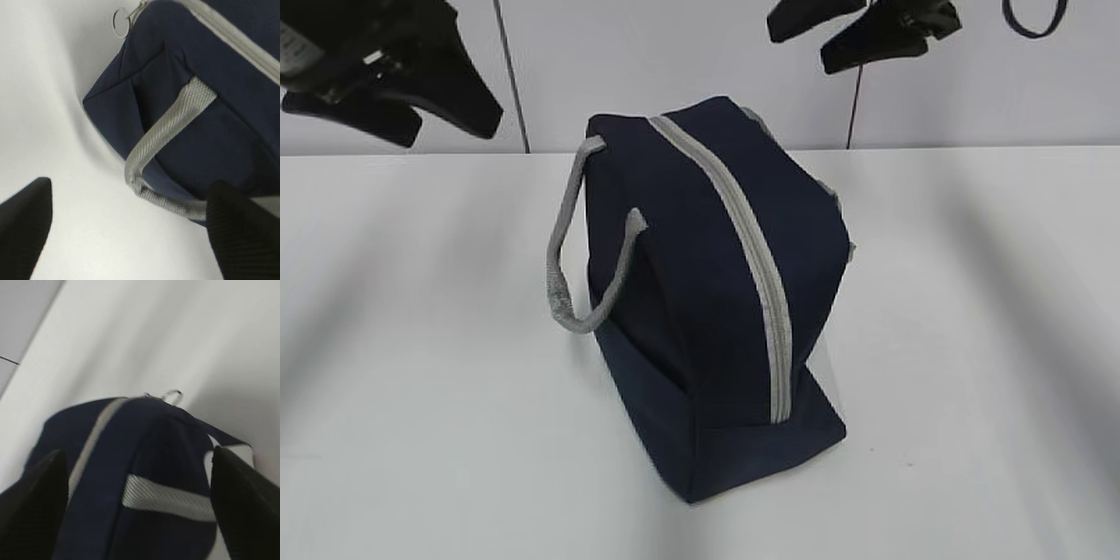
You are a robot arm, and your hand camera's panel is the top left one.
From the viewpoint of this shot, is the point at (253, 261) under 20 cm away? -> yes
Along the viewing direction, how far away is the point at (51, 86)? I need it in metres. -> 0.359 m
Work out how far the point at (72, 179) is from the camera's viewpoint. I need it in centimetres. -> 35.7 cm
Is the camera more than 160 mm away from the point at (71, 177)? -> yes
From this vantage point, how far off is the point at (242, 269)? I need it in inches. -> 3.7 in
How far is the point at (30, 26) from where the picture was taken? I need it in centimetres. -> 35.9 cm
